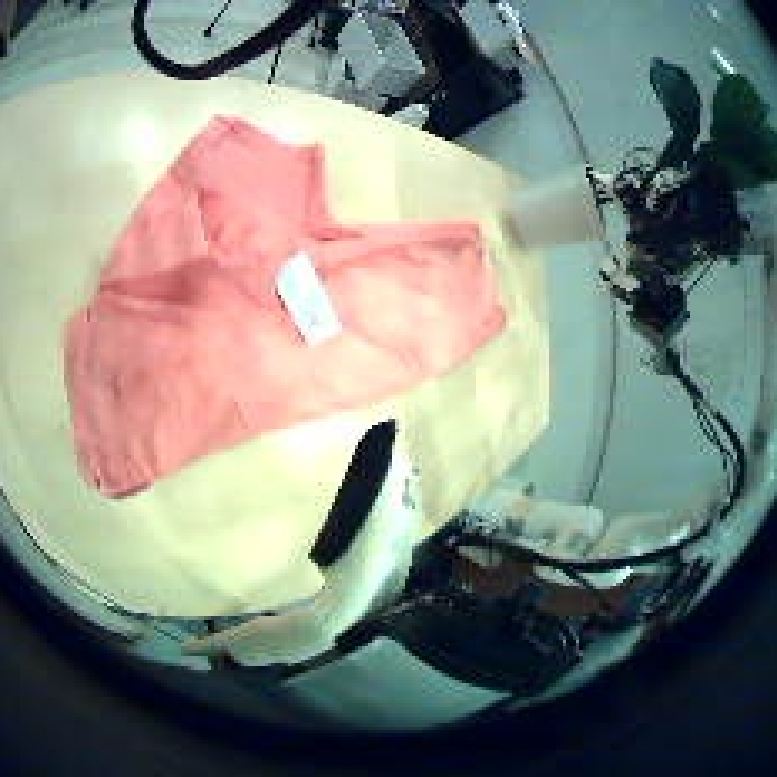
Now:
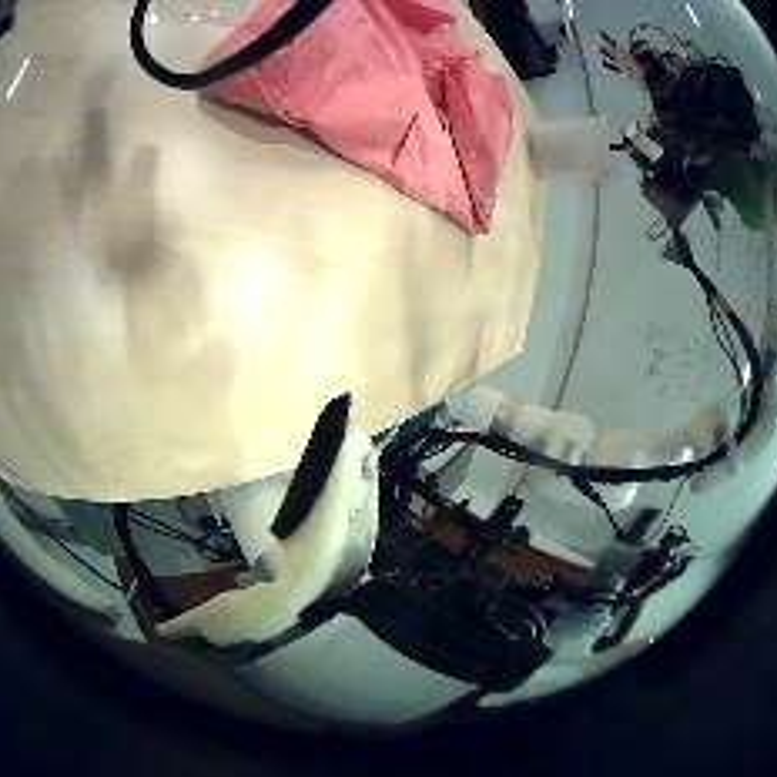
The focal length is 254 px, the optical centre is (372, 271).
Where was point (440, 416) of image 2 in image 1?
[465, 515]
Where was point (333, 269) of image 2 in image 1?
[311, 494]
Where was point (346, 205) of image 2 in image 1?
[306, 455]
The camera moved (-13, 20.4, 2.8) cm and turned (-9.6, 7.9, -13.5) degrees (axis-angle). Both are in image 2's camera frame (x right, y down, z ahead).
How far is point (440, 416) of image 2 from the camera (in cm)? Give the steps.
Same point in image 1: (465, 515)
Lens distortion: too large to triangulate
Depth by eye: about 50.8 cm
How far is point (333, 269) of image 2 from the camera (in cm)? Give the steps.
Same point in image 1: (311, 494)
Lens distortion: too large to triangulate
Depth by eye: about 23.6 cm
